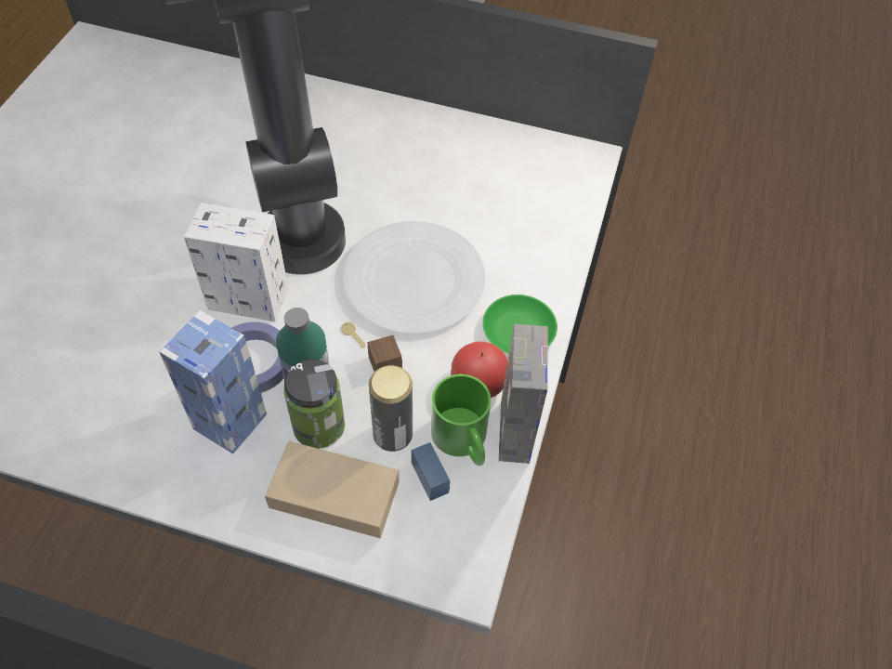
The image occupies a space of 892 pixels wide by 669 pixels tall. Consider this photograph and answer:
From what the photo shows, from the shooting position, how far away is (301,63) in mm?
1092

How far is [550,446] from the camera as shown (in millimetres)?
2005

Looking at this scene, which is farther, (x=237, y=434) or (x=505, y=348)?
(x=505, y=348)

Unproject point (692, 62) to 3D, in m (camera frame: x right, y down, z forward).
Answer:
(0.804, -0.886, 2.814)

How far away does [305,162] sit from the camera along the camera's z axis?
3.794 ft

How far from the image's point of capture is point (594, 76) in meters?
1.377

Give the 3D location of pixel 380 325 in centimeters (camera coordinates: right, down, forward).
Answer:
(-9.3, -1.3, 122.9)

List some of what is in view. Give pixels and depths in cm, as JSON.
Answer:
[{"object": "jar", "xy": [314, 403], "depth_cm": 103.6}, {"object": "mug", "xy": [461, 407], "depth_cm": 116.7}]

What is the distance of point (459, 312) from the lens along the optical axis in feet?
4.093

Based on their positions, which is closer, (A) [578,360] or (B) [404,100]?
(B) [404,100]

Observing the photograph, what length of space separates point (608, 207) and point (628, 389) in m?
0.641

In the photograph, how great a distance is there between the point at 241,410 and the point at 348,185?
474 mm

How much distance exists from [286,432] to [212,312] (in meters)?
0.232

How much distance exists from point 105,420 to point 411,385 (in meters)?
0.428

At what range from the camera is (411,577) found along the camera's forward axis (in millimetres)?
1038

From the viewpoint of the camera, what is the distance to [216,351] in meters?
0.990

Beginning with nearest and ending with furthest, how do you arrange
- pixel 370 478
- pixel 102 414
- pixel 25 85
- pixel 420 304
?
pixel 370 478, pixel 102 414, pixel 420 304, pixel 25 85

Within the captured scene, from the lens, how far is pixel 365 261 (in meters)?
1.300
